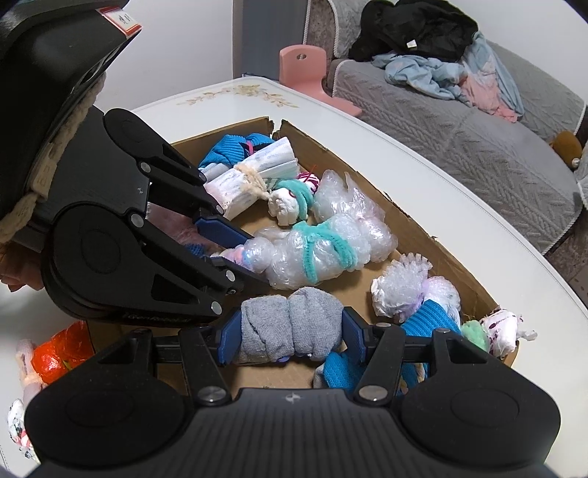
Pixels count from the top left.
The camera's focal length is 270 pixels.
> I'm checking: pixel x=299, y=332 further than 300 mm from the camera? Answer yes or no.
no
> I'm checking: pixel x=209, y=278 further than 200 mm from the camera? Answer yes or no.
no
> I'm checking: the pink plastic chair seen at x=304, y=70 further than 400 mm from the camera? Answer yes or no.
yes
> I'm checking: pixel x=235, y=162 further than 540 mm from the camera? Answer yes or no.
no
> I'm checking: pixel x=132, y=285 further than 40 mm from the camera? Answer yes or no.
yes
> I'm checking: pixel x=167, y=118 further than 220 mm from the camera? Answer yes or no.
yes
